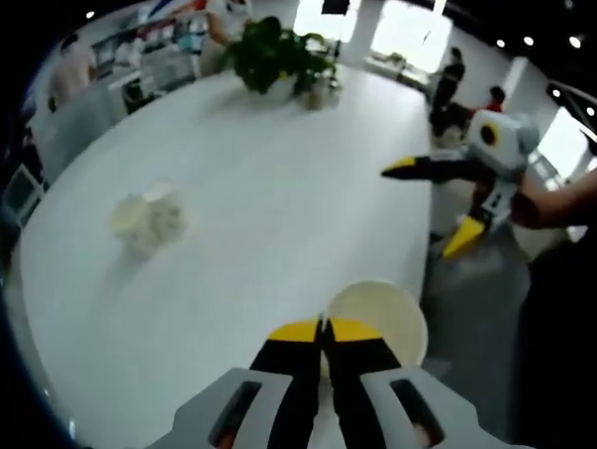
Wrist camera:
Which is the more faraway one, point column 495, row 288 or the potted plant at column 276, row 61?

The potted plant at column 276, row 61

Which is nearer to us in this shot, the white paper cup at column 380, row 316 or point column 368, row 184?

The white paper cup at column 380, row 316

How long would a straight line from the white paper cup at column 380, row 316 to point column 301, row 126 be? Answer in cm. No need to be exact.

Approx. 55 cm

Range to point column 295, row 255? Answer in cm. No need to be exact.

Approx. 31 cm

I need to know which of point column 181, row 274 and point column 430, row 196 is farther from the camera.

Point column 430, row 196

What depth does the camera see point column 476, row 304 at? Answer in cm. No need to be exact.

Approx. 21 cm

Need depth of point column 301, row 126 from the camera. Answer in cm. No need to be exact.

Approx. 56 cm

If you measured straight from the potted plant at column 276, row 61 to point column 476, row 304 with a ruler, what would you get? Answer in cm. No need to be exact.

Approx. 74 cm

